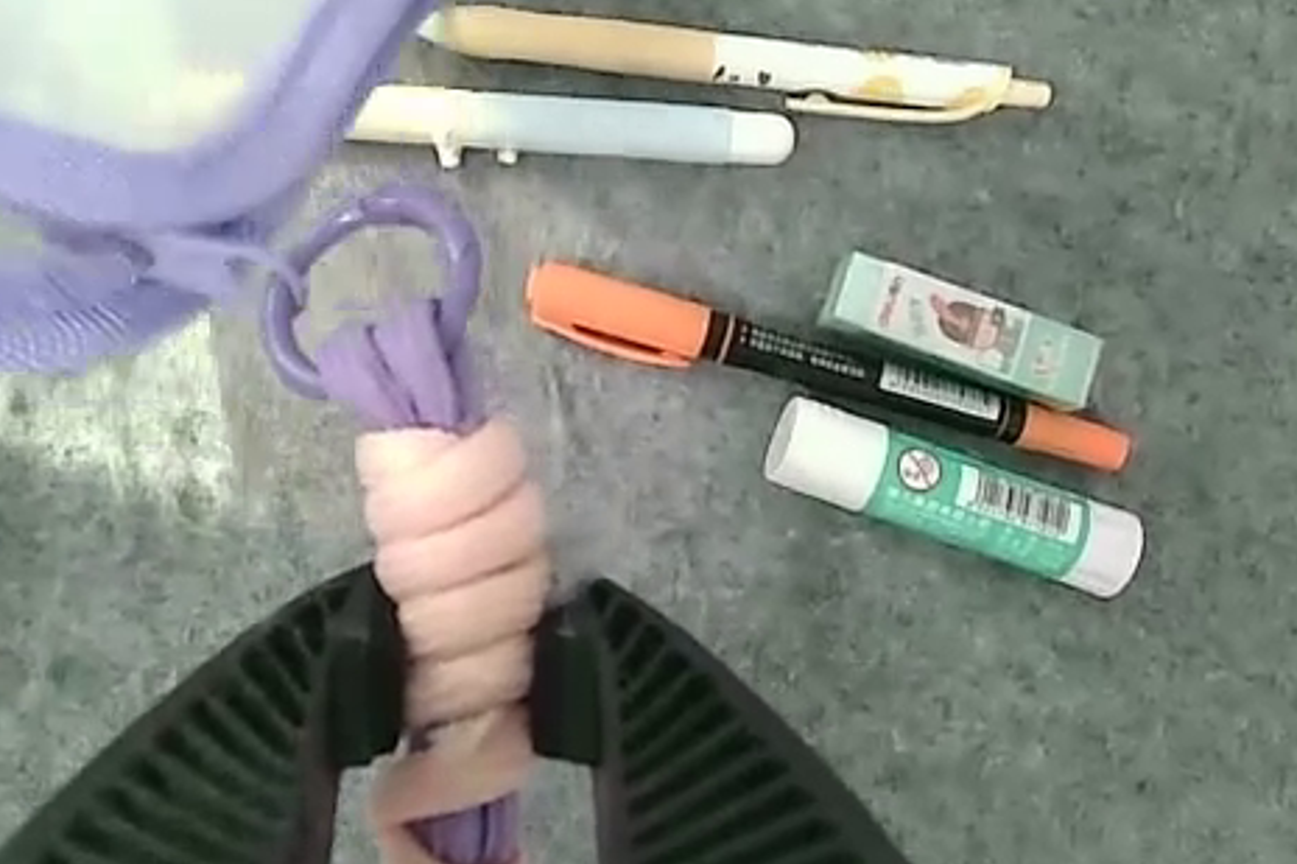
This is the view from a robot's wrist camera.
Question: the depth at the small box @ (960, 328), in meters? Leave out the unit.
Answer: 0.27

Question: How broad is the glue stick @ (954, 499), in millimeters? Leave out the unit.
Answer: 19

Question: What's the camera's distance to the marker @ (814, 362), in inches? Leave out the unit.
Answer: 11

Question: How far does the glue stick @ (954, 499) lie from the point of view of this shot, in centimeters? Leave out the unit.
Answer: 27

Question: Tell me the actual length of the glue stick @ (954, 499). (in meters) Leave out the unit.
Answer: 0.08

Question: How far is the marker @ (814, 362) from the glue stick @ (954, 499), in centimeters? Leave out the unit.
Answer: 4

